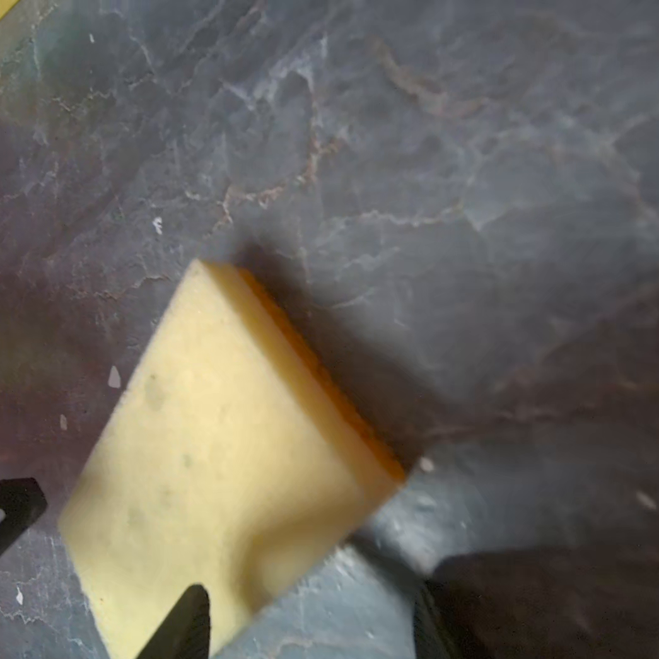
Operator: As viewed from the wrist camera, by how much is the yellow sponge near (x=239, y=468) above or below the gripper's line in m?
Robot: For the arm to point straight at the yellow sponge near (x=239, y=468), its up/down shift in the gripper's own frame is 0.023 meters up.
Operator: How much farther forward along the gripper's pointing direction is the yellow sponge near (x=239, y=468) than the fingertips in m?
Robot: The axial distance from the jaws to the yellow sponge near (x=239, y=468) is 0.017 meters.
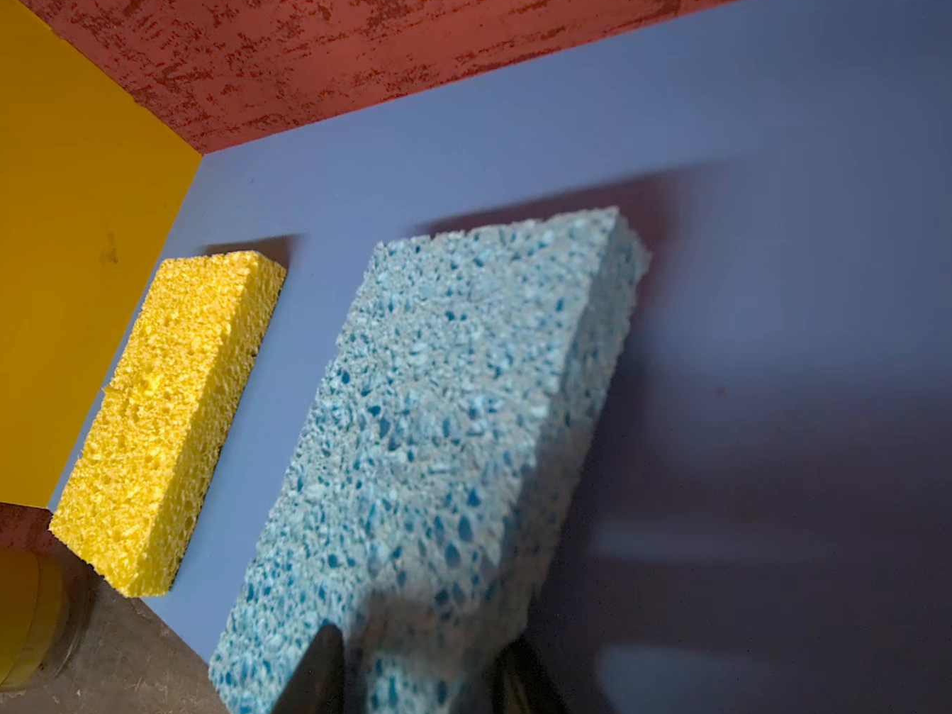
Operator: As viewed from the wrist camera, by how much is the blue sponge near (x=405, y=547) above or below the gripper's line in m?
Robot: For the arm to point straight at the blue sponge near (x=405, y=547), its up/down shift in the gripper's own frame is 0.022 meters up.
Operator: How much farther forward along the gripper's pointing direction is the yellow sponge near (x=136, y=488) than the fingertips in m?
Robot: The axial distance from the jaws to the yellow sponge near (x=136, y=488) is 0.077 meters.
